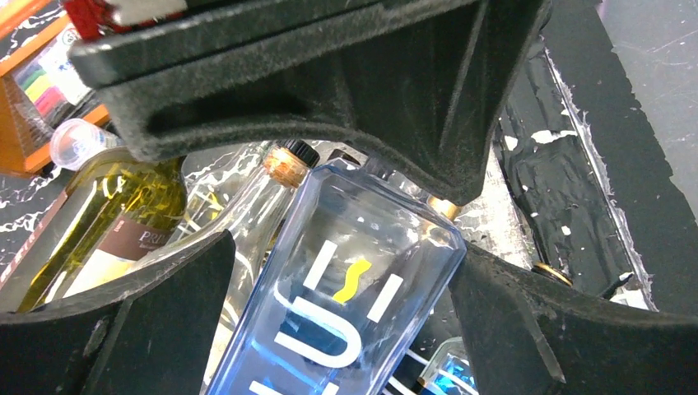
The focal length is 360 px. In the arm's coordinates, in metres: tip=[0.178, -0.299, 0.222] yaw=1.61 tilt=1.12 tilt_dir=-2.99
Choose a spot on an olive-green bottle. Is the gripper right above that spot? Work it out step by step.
Olive-green bottle: at (123, 214)
Going straight down, the gripper lands at: (336, 243)
Offset right in the image ≈ -0.155 m
Offset up in the image ≈ 0.027 m
Image right, in the arm's axes = (cos(yaw), sin(yaw)) = (cos(1.61), sin(1.61)) = (-0.039, 0.999)
Image up, in the arm's axes = (-sin(yaw), cos(yaw)) = (-0.999, -0.039)
Move = offset right · image right + offset up · image up = -0.155 · (-0.039, 0.999) + 0.027 · (-0.999, -0.039) = (-0.021, -0.156) m
New position = tip + move = (0.178, -0.299) + (-0.021, -0.156) = (0.157, -0.455) m
Distance to move = √((-0.021)² + (-0.156)²) = 0.157 m
Lined up (within 0.02 m)? 0.157 ≥ 0.02, so no
